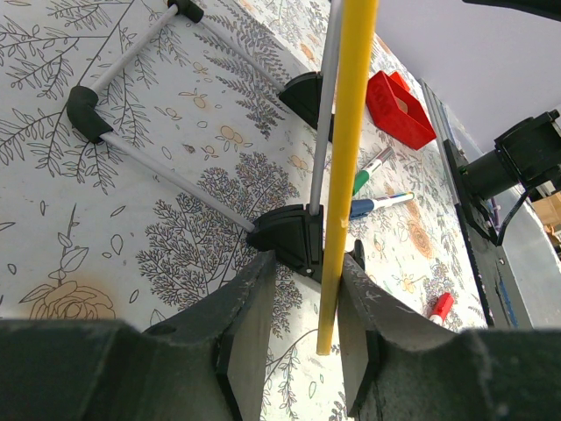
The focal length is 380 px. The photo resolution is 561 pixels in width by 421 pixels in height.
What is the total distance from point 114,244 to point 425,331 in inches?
4.90

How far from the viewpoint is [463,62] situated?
750mm

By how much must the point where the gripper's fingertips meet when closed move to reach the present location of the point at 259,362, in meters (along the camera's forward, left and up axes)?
(-0.047, 0.014, -0.021)

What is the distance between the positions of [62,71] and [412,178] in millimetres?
360

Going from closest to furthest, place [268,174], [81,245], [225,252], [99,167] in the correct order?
1. [81,245]
2. [99,167]
3. [225,252]
4. [268,174]

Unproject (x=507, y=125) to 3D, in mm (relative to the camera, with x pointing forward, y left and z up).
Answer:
(837, -528, 197)

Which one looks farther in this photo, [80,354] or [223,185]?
[223,185]

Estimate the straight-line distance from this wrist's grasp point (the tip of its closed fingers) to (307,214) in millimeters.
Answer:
52

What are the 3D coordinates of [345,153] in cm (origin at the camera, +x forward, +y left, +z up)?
(8.5, -1.5, 1.3)

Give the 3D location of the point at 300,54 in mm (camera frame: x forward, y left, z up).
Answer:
(382, -21, 158)

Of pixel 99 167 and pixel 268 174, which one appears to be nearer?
pixel 99 167

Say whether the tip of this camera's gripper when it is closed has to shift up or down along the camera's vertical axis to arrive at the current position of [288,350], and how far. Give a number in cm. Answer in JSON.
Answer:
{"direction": "down", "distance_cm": 4.8}

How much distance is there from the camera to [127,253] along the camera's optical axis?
0.154m

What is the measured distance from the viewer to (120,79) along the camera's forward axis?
7.81 inches

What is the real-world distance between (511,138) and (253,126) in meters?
0.416

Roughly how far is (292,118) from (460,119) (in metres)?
0.690

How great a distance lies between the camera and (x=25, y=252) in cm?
13.0

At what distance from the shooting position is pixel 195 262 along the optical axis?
0.173 meters

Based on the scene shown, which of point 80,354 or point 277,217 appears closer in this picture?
point 80,354

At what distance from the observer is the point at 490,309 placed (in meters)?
0.395

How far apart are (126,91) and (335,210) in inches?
5.86

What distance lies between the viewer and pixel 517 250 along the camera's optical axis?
0.619m

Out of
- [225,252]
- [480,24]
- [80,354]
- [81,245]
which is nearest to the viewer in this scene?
[80,354]

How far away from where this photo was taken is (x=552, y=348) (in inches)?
1.21

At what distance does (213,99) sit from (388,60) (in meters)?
0.514

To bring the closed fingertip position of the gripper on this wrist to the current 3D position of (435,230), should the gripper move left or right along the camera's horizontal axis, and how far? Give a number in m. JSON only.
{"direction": "right", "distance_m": 0.161}

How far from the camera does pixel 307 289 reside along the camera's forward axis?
0.707 feet
